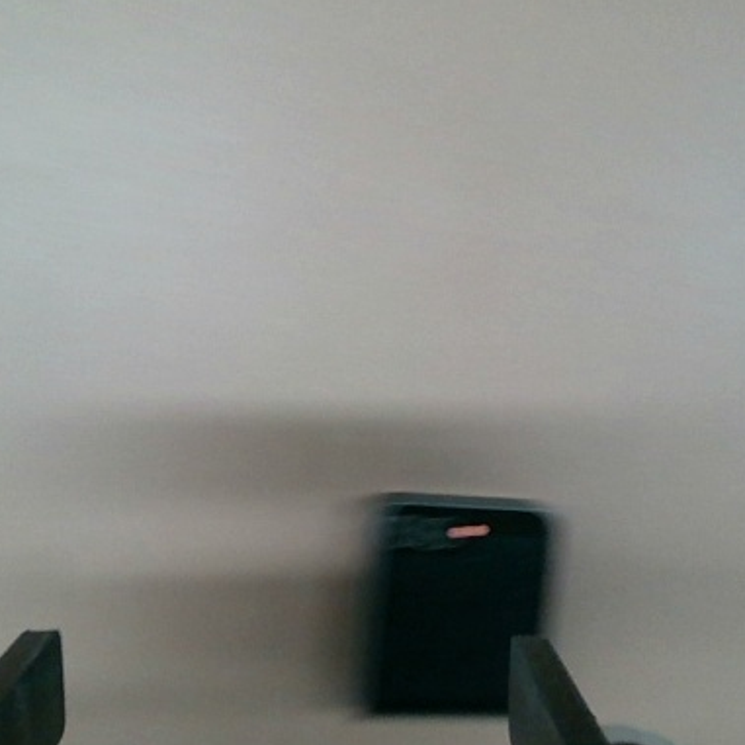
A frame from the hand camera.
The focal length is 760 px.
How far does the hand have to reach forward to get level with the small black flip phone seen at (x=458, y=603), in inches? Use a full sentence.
The forward distance from the fingertips along the approach axis to the small black flip phone seen at (x=458, y=603) is 4.1 in.
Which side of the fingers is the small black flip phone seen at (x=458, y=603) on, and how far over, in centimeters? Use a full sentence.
The lateral move that lines the hand up with the small black flip phone seen at (x=458, y=603) is 5.4 cm right.
